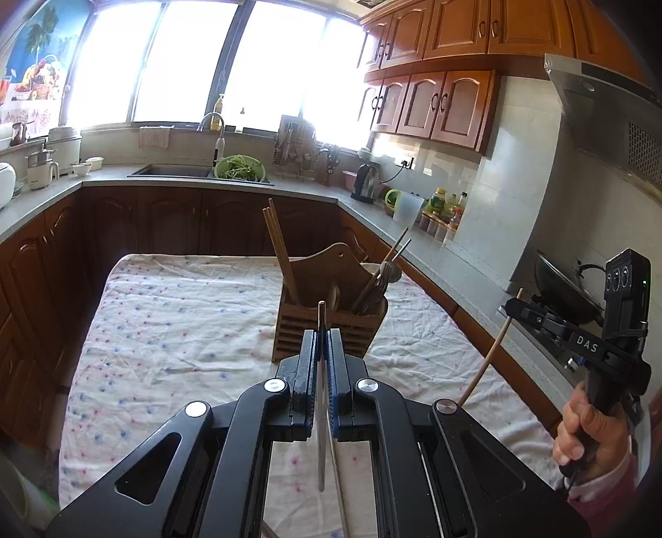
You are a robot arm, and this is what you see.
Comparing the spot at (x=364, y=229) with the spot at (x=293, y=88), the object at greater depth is the spot at (x=293, y=88).
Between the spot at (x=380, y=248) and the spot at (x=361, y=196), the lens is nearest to the spot at (x=380, y=248).
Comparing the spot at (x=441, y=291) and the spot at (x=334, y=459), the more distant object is the spot at (x=441, y=291).
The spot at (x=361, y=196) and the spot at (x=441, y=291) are 92.1cm apart.
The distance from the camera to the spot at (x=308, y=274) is 37.7cm.
